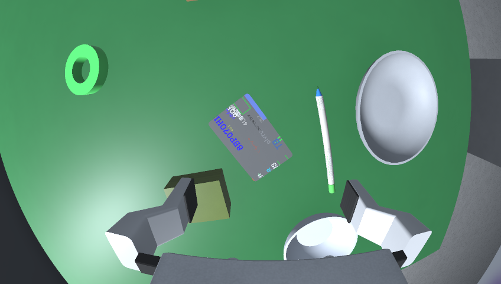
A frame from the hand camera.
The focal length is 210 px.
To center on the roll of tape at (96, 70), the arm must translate left.
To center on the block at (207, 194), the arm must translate left.
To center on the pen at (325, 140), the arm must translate right.
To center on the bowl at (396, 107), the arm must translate right.
